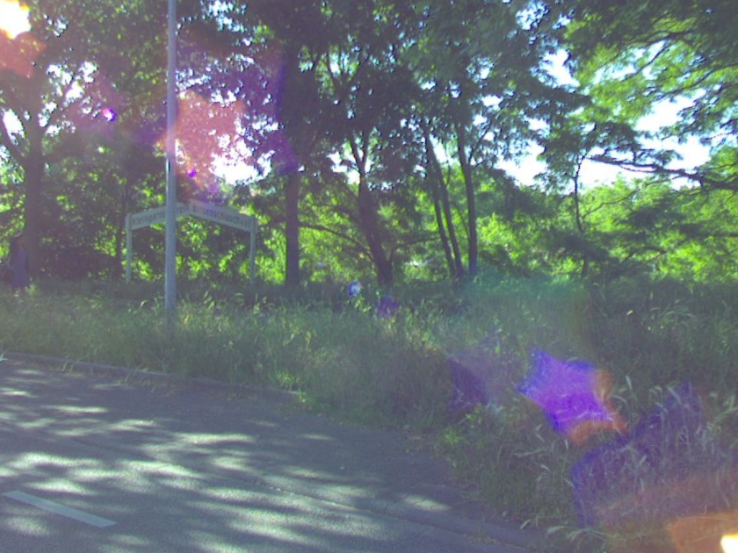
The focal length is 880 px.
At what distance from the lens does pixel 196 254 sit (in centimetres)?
3003

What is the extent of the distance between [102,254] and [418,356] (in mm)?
21259

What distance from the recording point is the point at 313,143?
570 inches

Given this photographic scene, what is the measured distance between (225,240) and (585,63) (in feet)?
40.0

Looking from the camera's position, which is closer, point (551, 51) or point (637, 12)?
point (637, 12)

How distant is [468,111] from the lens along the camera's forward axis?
16.4m

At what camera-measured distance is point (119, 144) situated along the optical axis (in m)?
18.0

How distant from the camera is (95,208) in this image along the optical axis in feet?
85.3

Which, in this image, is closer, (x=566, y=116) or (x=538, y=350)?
(x=538, y=350)

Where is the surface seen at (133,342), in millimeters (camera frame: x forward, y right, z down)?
(10305, -2809, 774)

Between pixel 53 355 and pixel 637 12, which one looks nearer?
pixel 637 12

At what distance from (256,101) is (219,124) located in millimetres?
2312

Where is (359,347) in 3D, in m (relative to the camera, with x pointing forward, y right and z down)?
(7.83, -0.09, 0.60)

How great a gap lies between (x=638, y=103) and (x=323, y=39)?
65.2 feet

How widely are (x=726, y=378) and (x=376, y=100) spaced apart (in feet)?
36.4

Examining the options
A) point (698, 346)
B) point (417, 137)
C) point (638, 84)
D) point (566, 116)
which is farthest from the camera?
point (638, 84)

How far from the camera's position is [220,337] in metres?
10.6

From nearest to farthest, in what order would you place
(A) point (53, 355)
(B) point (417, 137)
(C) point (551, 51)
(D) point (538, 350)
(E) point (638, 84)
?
1. (D) point (538, 350)
2. (A) point (53, 355)
3. (C) point (551, 51)
4. (B) point (417, 137)
5. (E) point (638, 84)

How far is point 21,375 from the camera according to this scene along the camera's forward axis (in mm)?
9883

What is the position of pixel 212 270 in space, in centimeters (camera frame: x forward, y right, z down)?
(2903, -527, -18)

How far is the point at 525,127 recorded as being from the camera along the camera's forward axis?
22.0 metres

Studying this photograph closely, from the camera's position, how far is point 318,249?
30.1 m

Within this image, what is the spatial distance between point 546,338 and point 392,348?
5.37 feet
